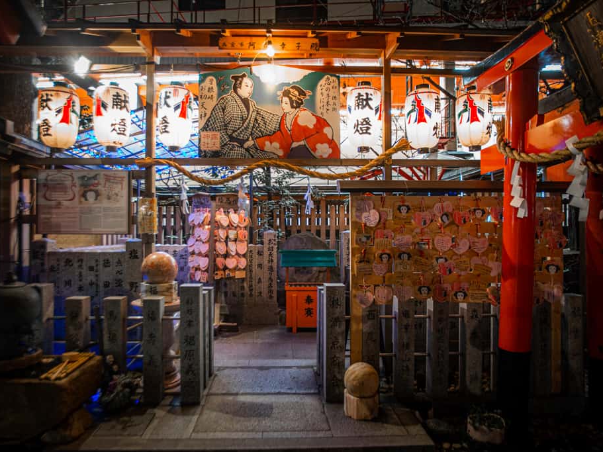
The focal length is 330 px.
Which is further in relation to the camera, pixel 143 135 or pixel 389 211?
pixel 143 135

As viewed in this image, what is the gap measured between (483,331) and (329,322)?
315 cm

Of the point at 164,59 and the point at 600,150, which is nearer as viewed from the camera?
the point at 600,150

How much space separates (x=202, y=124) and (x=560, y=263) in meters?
6.57

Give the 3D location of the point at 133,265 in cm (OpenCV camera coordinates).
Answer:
(-412, 97, 785)

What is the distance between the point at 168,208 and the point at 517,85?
55.3 ft

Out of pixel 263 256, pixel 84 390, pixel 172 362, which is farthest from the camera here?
pixel 263 256

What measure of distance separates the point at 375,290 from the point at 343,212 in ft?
37.2

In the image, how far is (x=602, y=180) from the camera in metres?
5.02

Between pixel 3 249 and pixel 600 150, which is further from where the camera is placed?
pixel 3 249

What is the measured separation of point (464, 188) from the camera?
5.26 meters

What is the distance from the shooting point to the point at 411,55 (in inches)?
259

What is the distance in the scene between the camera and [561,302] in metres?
5.25

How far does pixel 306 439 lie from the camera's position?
4162 millimetres

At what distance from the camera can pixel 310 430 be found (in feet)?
14.3

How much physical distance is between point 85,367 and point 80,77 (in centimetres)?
702

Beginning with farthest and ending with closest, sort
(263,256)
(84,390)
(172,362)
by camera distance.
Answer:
(263,256) → (172,362) → (84,390)

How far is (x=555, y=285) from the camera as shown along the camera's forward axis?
5.27 m

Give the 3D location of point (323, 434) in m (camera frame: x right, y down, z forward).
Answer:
(0.28, 2.72, 4.29)

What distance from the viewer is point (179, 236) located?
17.4 m

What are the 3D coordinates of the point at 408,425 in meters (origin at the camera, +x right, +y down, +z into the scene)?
(1.45, 2.71, 4.49)

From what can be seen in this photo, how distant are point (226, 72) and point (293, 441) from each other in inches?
243

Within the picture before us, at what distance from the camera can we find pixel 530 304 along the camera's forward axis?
185 inches
